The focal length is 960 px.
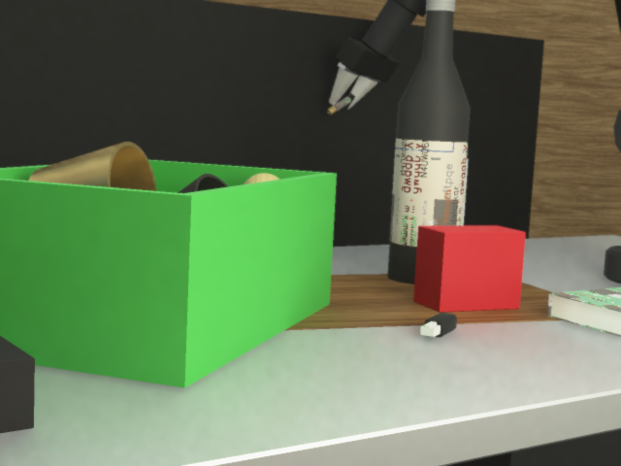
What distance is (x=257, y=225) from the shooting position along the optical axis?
0.69m

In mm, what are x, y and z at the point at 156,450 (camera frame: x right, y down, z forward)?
(-79, 111, 491)

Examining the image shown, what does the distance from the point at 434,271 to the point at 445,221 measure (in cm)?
13.5

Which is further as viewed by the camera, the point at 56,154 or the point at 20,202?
the point at 56,154

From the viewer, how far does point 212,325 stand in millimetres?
629

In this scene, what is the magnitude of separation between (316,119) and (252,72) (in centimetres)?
13.1

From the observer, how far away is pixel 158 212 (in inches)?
23.26

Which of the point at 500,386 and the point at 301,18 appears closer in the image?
the point at 500,386

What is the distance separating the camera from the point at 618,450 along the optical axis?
9.231 ft

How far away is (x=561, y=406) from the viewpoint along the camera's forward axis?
2.023ft

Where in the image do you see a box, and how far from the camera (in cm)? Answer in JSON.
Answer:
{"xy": [469, 268], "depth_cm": 87.3}

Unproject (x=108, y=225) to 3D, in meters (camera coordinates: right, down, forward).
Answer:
(-0.127, -0.005, 0.603)

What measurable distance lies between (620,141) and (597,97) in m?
3.68

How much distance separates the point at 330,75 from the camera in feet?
4.78

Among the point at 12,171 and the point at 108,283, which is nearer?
the point at 108,283

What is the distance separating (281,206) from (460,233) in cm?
20.4

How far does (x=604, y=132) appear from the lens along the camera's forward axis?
4.61m

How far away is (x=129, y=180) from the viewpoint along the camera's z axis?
0.73 meters
